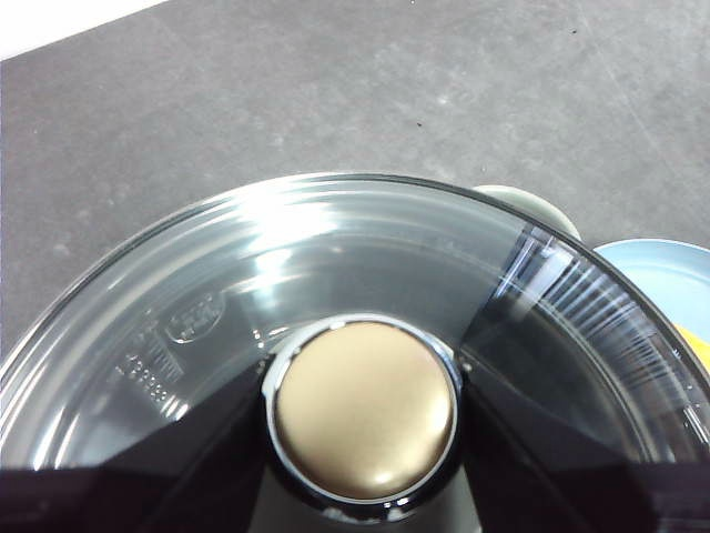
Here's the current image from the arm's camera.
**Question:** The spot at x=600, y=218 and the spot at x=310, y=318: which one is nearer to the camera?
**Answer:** the spot at x=310, y=318

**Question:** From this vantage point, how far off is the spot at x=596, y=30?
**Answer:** 53.5 cm

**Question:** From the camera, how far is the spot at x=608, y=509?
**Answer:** 6.1 cm

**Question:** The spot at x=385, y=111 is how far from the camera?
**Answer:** 45.6 cm

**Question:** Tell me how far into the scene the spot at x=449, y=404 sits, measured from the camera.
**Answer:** 10.2 cm

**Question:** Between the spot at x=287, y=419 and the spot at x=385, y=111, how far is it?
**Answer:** 39.6 cm

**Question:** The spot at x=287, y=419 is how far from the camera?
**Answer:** 10.0 cm

